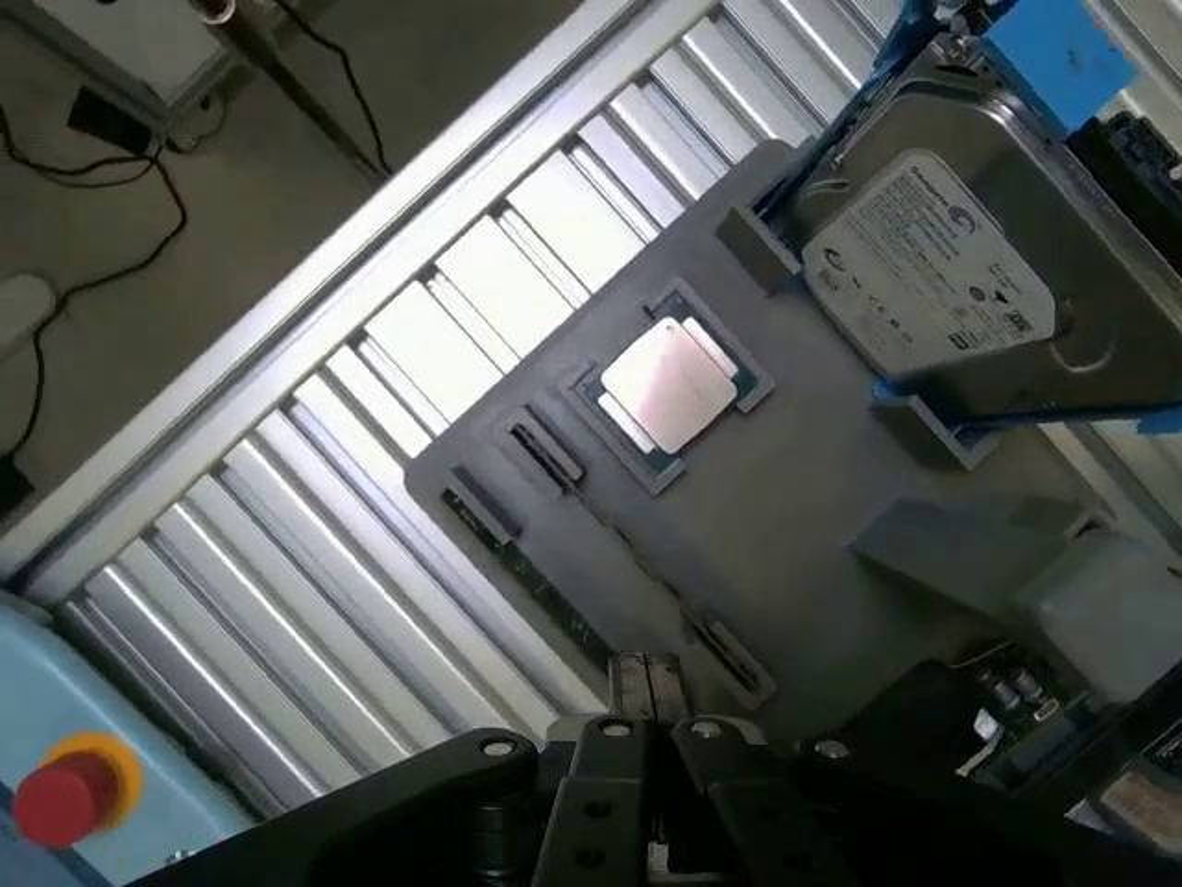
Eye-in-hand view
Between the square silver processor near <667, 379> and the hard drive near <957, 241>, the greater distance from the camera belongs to the square silver processor.
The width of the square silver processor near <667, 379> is 1.7 in.
